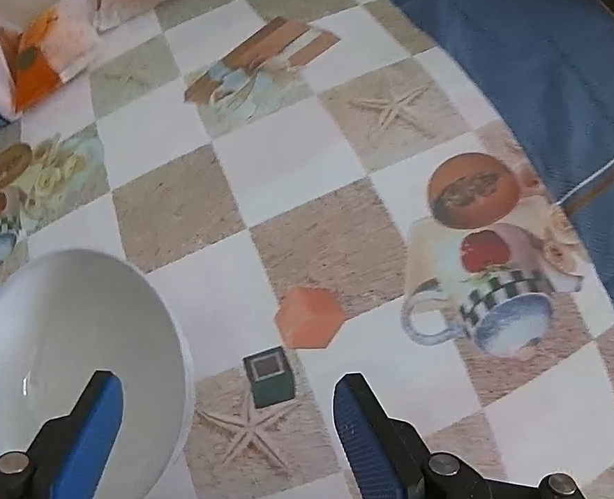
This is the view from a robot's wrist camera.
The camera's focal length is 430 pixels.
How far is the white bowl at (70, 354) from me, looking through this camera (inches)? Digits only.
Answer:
6.8
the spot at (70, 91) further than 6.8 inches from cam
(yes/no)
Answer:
yes
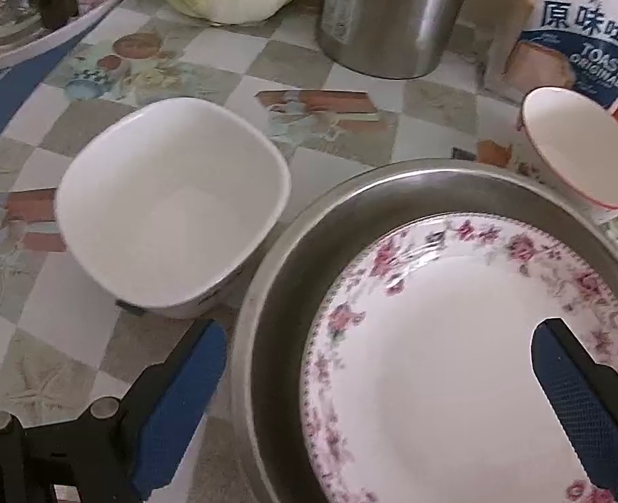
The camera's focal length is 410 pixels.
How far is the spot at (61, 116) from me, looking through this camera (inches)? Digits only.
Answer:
11.0
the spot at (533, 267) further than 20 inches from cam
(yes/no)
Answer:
no
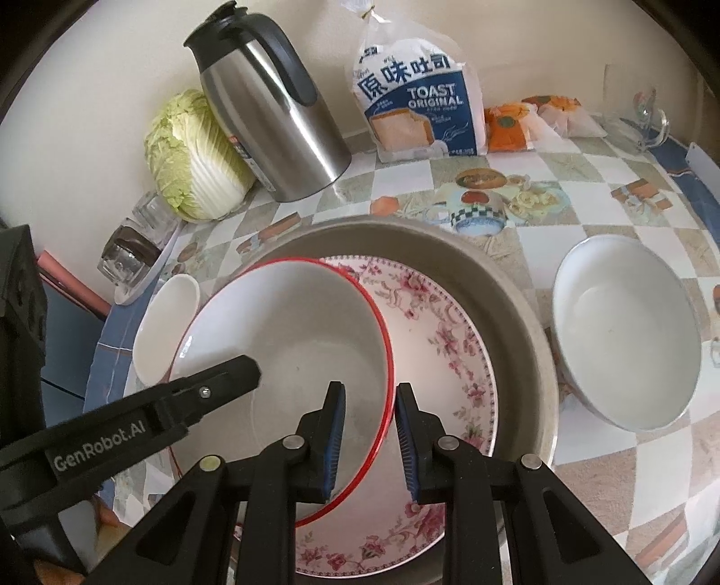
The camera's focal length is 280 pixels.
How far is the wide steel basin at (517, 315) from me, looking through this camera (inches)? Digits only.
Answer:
4.6
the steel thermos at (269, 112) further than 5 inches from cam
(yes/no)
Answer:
yes
